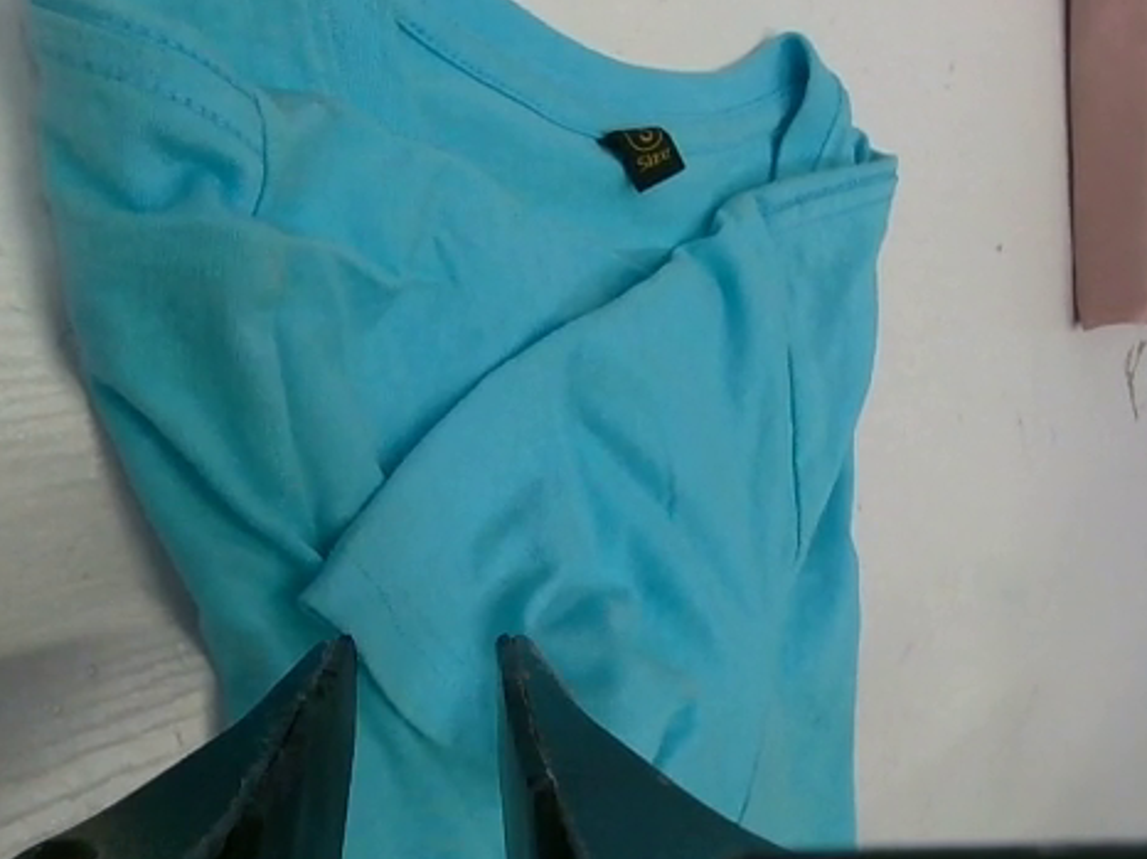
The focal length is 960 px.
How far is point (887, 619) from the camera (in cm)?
36.2
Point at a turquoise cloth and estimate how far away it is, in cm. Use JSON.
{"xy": [441, 390], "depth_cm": 21.1}
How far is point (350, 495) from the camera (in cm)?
19.1
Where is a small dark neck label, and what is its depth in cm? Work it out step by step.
Position in the image: (648, 156)
Opposite edges: (628, 130), (665, 179)
Size in the image = sqrt((665 - 628)^2 + (179 - 130)^2) = 61 px
Physical size: about 1.6 cm
Depth = focal length * physical size / size in the image = 960 * 1.6 / 61 = 25.2 cm
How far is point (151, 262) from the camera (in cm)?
15.3
